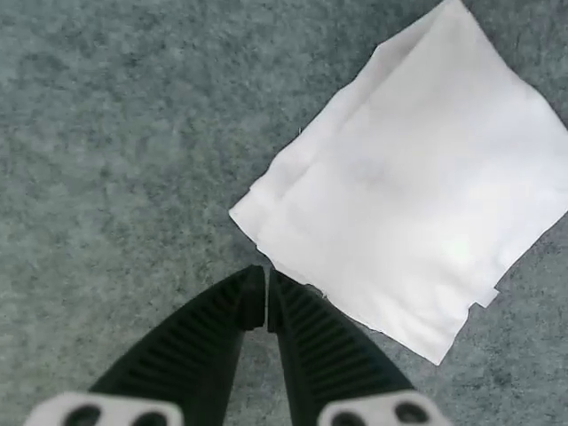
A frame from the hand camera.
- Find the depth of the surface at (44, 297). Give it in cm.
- Looking through the camera, the surface at (44, 297) is about 24.6 centimeters away.
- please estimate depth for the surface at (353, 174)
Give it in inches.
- The camera is separated from the surface at (353, 174) by 8.8 inches.
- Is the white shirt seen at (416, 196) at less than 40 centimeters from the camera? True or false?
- true
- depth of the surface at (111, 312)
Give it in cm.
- Measured from the camera, the surface at (111, 312) is 25.2 centimeters away.
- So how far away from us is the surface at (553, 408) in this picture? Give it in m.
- Along the camera's viewing axis, the surface at (553, 408) is 0.299 meters out.
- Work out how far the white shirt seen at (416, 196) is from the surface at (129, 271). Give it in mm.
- The distance from the white shirt seen at (416, 196) to the surface at (129, 271) is 179 millimeters.
